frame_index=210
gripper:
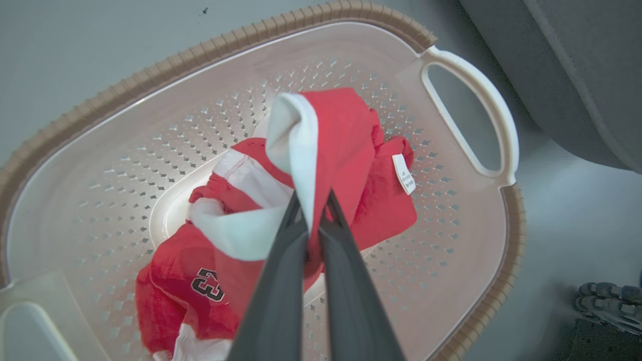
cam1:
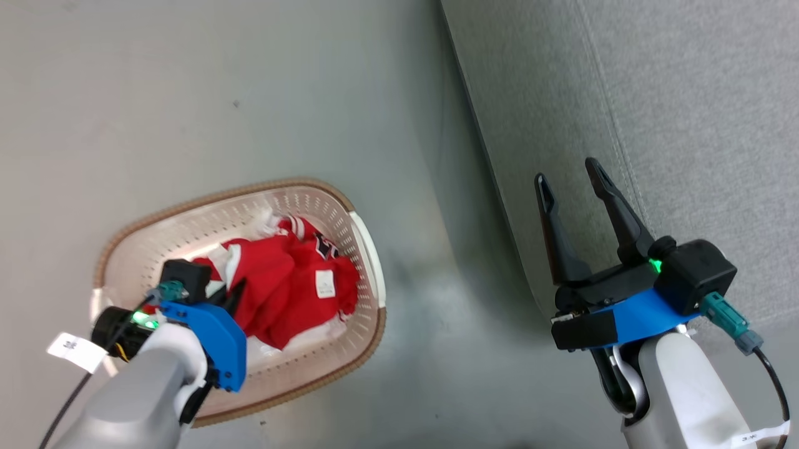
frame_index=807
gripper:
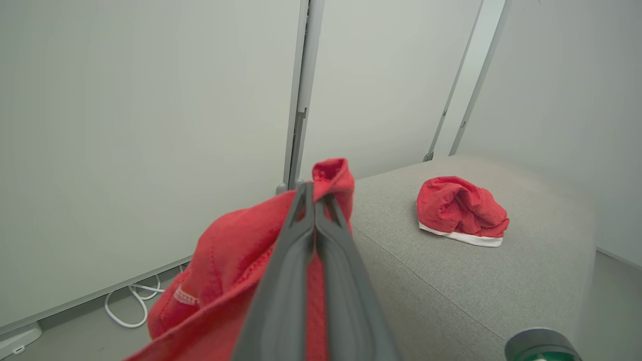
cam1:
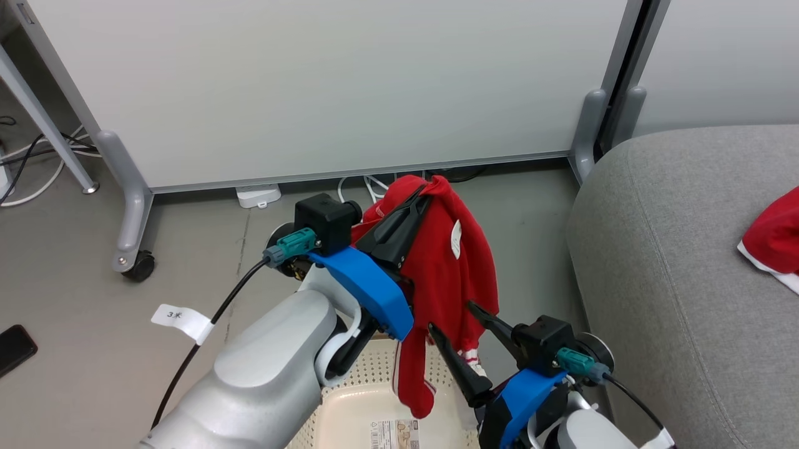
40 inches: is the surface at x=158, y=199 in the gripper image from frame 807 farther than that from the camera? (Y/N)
N.
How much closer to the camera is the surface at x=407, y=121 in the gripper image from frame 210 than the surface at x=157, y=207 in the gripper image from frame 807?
14.6 inches.
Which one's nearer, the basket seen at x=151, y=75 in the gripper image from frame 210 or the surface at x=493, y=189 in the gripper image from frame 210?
The basket seen at x=151, y=75 in the gripper image from frame 210.
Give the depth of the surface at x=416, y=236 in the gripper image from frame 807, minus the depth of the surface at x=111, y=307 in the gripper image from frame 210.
13.1 inches.
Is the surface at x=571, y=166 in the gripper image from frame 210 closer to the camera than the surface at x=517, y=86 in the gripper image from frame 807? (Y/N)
Y.
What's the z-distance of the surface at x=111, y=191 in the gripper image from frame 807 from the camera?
20.2 inches.
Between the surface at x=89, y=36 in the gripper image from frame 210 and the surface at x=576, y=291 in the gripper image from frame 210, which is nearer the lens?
The surface at x=89, y=36 in the gripper image from frame 210.
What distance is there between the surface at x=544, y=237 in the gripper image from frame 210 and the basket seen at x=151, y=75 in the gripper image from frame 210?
20.8 inches.
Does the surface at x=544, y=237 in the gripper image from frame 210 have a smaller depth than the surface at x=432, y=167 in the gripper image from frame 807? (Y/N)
Y.
